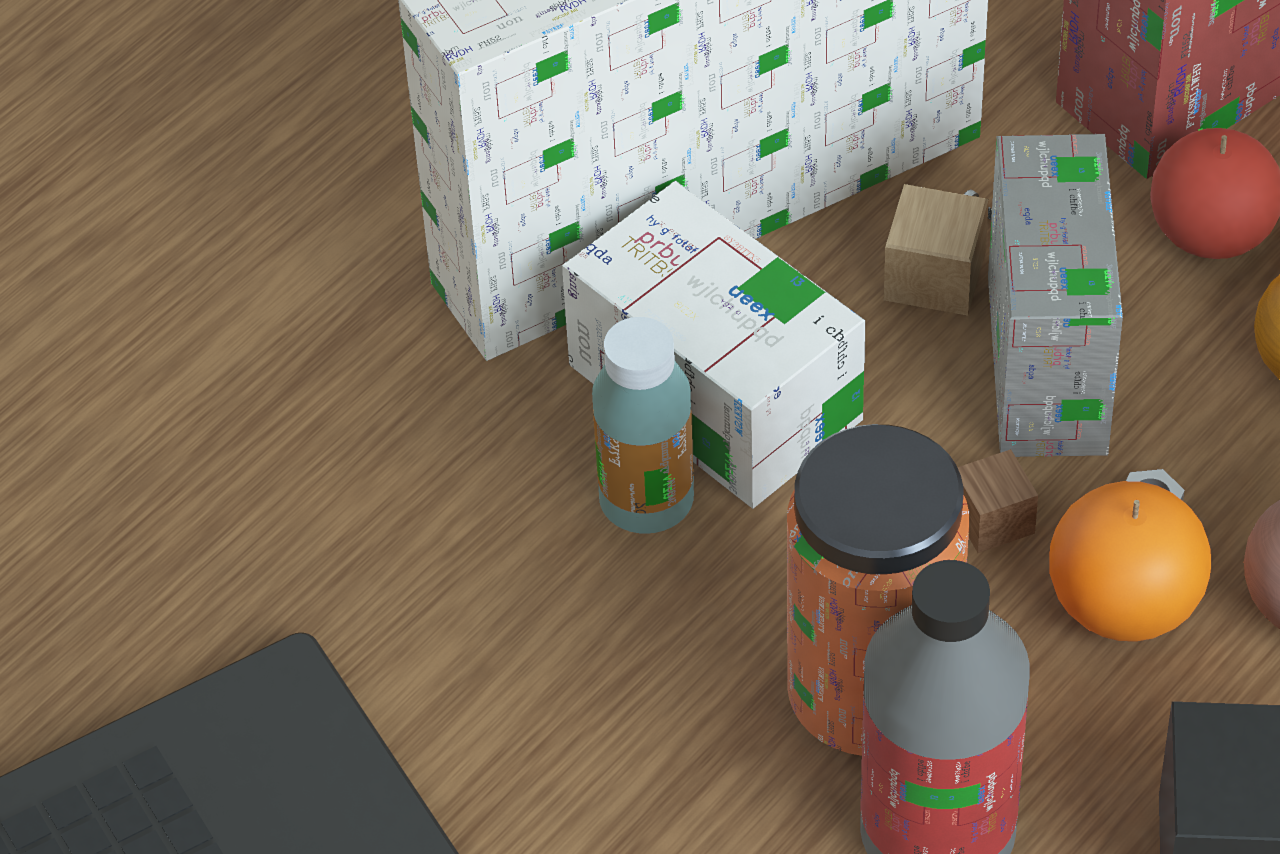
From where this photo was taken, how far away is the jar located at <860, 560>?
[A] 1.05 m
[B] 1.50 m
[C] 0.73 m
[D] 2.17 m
B
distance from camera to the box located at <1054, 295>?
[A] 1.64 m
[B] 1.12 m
A
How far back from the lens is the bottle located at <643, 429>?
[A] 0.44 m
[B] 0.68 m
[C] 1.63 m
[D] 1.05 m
C
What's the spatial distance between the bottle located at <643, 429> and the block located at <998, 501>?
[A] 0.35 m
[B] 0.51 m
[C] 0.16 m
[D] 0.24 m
C
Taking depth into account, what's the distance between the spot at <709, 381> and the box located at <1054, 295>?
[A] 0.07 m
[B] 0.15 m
B
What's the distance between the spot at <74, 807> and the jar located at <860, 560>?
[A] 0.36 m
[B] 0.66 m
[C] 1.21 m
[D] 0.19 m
A
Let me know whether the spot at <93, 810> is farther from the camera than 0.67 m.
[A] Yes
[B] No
A
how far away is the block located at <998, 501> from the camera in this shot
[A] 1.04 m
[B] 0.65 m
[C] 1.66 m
C
